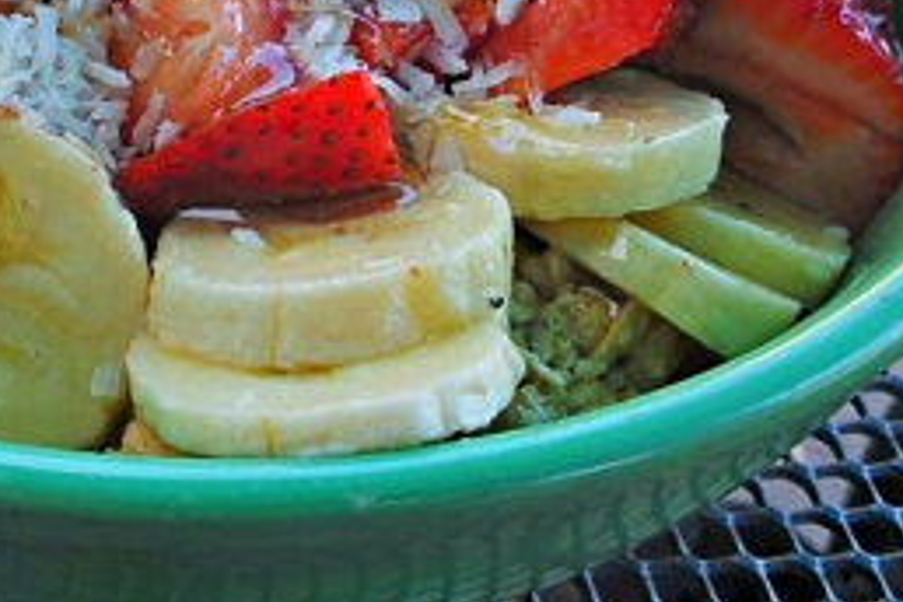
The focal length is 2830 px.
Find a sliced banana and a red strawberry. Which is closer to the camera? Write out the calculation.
Sliced banana: at (327, 397), depth ≈ 25.5 cm
Red strawberry: at (799, 78), depth ≈ 29.6 cm
Comparison: 25.5 < 29.6
Closer: sliced banana
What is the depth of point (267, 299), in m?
0.262
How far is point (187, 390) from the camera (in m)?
0.256
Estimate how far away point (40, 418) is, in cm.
26.9
